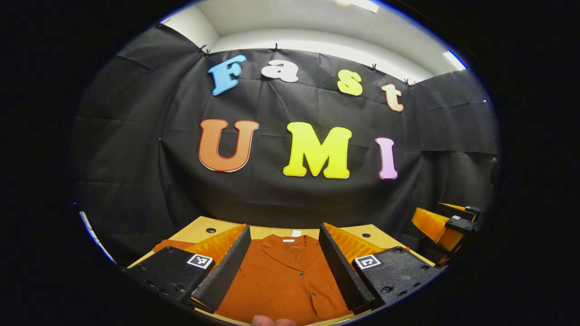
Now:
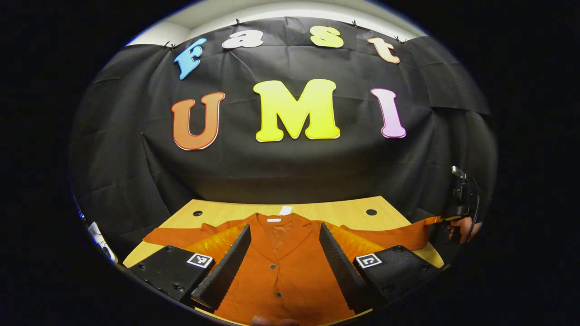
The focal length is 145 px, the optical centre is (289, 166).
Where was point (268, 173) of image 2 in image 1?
[287, 201]
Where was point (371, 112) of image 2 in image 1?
[374, 158]
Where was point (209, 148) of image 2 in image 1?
[236, 173]
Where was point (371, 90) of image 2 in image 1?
[376, 139]
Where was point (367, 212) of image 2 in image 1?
[362, 235]
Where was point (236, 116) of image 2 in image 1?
[267, 148]
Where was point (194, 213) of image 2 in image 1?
[207, 230]
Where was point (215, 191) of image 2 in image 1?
[229, 212]
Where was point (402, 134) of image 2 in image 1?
[394, 176]
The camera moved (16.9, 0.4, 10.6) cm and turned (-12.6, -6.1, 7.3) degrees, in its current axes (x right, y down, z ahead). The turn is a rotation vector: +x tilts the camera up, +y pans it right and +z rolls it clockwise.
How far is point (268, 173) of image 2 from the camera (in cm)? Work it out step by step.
In image 1: (287, 201)
Lens distortion: too large to triangulate
Depth ≈ 60.8 cm
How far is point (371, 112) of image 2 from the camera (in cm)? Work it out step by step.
In image 1: (374, 158)
Lens distortion: too large to triangulate
Depth ≈ 52.5 cm
